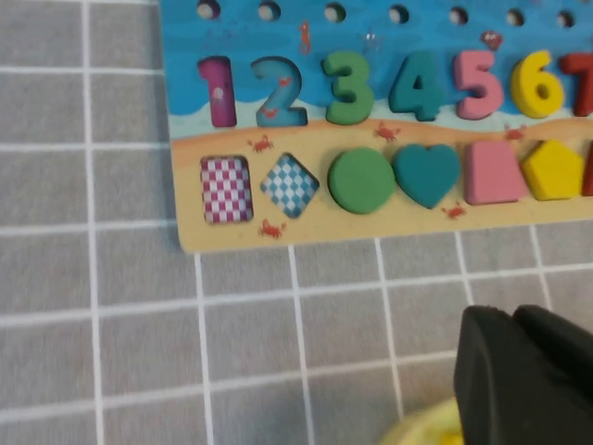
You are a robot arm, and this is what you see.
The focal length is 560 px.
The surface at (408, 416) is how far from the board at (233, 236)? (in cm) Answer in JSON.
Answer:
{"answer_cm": 12.8}
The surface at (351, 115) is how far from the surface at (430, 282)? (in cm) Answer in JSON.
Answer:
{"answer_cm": 10.2}
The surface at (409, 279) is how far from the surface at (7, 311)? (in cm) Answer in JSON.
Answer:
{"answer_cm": 19.9}
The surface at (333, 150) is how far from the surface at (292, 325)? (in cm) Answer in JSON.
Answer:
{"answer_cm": 9.9}
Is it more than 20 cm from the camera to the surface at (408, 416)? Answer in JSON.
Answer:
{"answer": true}
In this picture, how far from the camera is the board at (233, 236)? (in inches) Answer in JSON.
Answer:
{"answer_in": 11.3}
